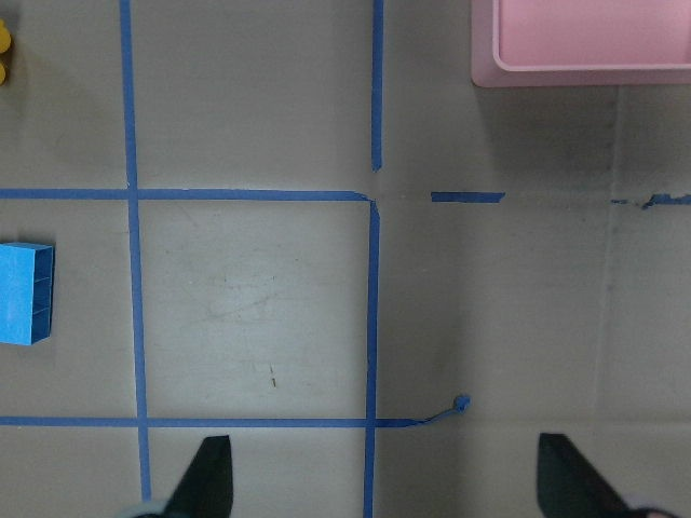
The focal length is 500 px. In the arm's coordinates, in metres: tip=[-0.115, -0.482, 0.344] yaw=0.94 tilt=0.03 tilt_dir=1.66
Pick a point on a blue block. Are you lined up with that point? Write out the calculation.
Blue block: pixel (25, 261)
Where the gripper would land: (354, 286)
Offset right in the image ≈ -0.312 m
Offset up in the image ≈ 0.034 m
Image right, in the arm's axes = (cos(yaw), sin(yaw)) = (cos(0.94), sin(0.94)) = (0.590, 0.808)
Image up, in the arm's axes = (-sin(yaw), cos(yaw)) = (-0.808, 0.590)
Move = offset right × image right + offset up × image up = -0.312 × (0.590, 0.808) + 0.034 × (-0.808, 0.590) = (-0.212, -0.232) m
Target = tip + move = (-0.115, -0.482) + (-0.212, -0.232) = (-0.327, -0.714) m
Length of the move = √((-0.212)² + (-0.232)²) = 0.314 m
Lined up (within 0.02 m)? 0.314 ≥ 0.02, so no
